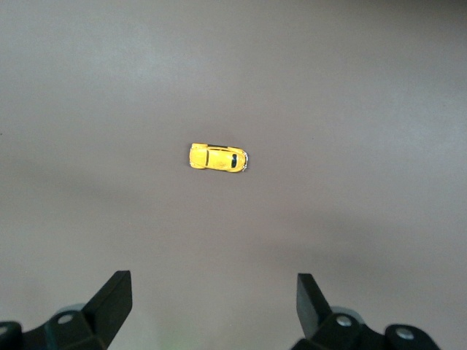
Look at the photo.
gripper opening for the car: 4.4 centimeters.
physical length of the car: 10.8 centimeters.
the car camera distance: 51.5 centimeters.
